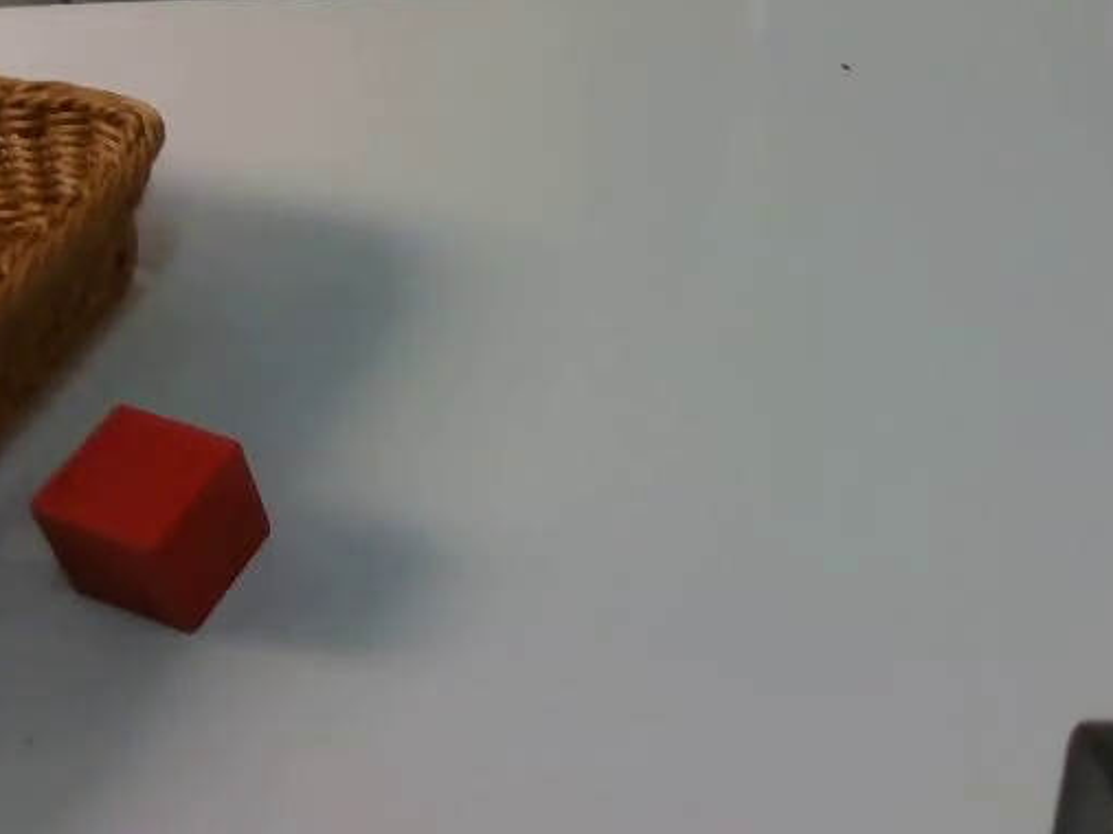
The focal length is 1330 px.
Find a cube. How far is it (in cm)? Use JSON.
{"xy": [154, 516], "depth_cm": 42.8}
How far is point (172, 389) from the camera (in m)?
0.54
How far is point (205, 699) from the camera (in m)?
0.44
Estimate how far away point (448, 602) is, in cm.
46.6
